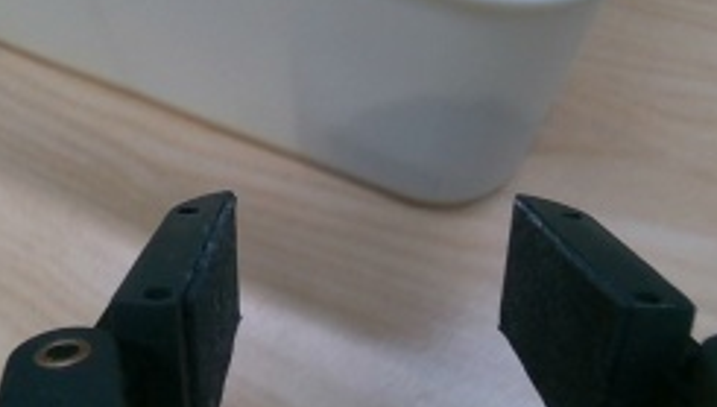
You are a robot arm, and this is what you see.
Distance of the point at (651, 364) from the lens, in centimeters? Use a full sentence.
The range from the camera to the point at (651, 364) is 7.3 centimeters.
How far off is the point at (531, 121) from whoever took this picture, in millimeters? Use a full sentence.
From the viewpoint of this photo, the point at (531, 121) is 152 millimeters away.
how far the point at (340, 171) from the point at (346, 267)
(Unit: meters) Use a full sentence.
Between the point at (340, 171) and the point at (346, 267), the distance is 0.031 meters.
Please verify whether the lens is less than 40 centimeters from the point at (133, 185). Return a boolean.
true
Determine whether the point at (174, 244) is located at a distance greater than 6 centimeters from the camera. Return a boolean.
true
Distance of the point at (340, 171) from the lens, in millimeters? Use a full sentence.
In camera coordinates, the point at (340, 171) has a depth of 184 millimeters.
